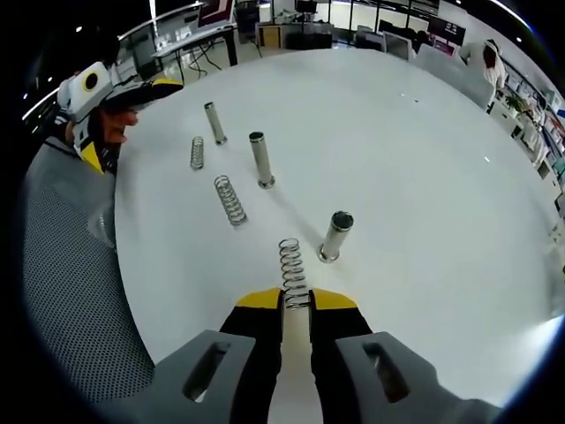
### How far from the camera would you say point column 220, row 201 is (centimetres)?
Close to 17.6 cm.

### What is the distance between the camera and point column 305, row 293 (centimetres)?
12.7 cm.

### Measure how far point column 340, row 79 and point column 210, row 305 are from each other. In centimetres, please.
Approximately 48.4 cm.

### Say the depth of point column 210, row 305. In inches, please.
Close to 4.9 in.

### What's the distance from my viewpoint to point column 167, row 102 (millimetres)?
That's 352 mm.

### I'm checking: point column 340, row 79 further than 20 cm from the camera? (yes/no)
yes

